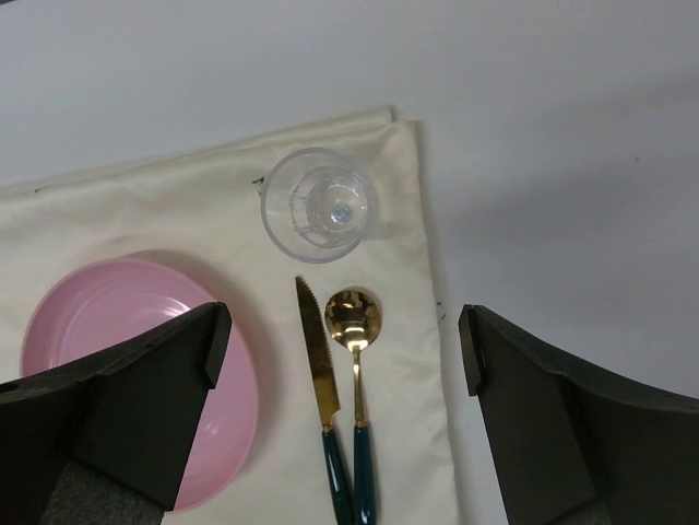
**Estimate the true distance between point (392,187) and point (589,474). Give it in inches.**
9.5 in

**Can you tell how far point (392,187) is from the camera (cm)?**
29.6 cm

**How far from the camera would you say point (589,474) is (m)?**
0.070 m

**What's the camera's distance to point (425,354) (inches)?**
11.5 in

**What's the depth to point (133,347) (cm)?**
10.2 cm

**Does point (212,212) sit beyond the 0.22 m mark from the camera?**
yes

